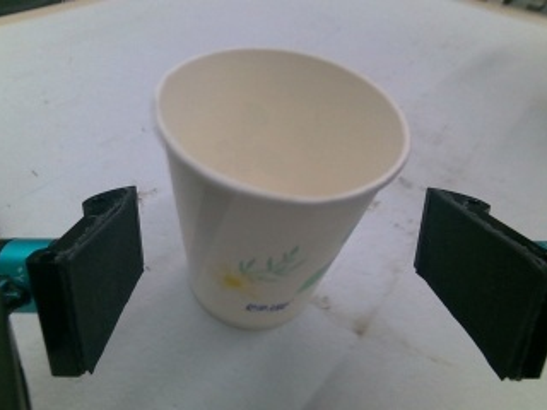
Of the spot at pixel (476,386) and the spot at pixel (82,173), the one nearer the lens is the spot at pixel (476,386).
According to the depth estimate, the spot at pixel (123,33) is 0.310 m from the camera.
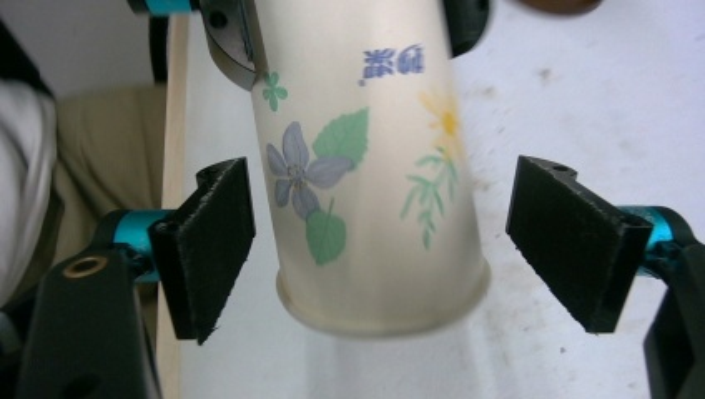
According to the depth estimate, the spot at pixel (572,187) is 0.083 m from the camera.
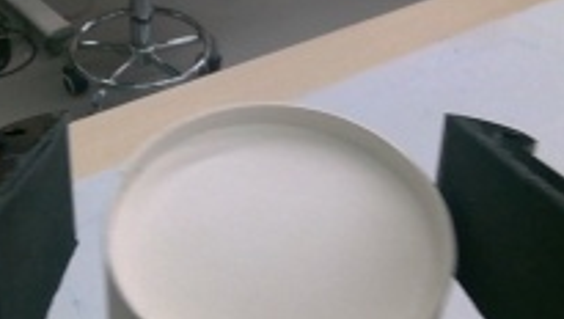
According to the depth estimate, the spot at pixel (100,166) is 0.360 m from the camera.
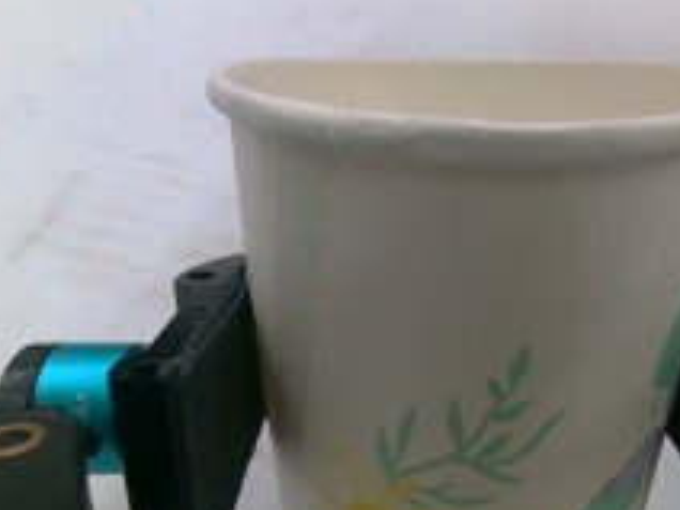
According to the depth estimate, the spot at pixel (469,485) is 0.075 m from the camera.
